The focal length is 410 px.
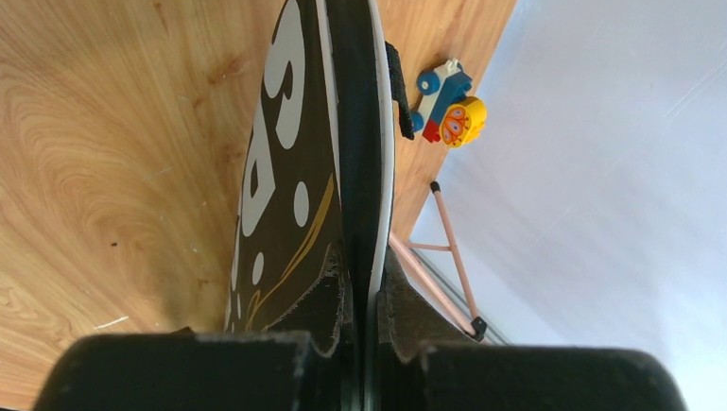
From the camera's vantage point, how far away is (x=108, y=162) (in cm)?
27.4

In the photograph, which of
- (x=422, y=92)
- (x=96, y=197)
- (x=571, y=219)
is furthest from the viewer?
(x=571, y=219)

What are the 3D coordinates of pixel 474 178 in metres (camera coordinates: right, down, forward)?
(0.223, -0.055, 0.820)

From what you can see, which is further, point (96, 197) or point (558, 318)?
point (558, 318)

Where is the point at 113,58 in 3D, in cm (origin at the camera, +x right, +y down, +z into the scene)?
(-13.9, -8.2, 22.8)

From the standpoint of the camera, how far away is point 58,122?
0.232m

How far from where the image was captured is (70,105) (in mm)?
230

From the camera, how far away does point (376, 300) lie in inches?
3.75

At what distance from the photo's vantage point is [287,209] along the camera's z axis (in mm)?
187

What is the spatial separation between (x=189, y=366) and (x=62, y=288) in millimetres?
376

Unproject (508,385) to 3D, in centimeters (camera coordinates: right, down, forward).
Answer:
(1.1, 1.4, 3.1)

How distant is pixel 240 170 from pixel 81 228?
133 millimetres

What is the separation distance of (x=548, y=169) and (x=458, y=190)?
23.0cm

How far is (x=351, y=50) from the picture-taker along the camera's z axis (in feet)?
0.371

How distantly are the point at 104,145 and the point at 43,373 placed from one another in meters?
0.272

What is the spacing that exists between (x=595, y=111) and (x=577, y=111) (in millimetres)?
25

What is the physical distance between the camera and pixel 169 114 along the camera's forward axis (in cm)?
28.2

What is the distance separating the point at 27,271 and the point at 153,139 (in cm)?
13.1

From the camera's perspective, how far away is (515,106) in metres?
0.653

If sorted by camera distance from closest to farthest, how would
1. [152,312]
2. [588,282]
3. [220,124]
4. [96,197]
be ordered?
[96,197]
[220,124]
[152,312]
[588,282]

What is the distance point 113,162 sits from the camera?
0.277 meters

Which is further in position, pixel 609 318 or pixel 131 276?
pixel 609 318

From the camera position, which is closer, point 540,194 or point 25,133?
point 25,133
